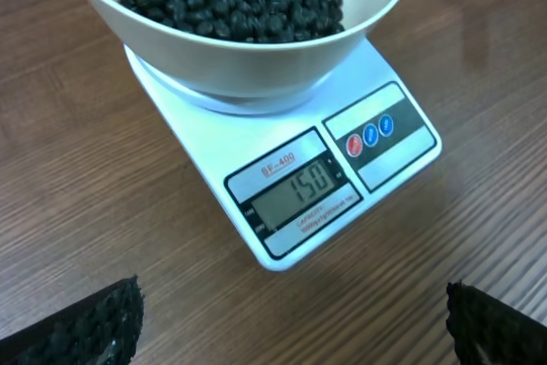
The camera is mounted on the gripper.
In this image, is the scale at pixel (281, 161) less than 5.7 centimetres from the tips of the fingers? (Y/N)
N
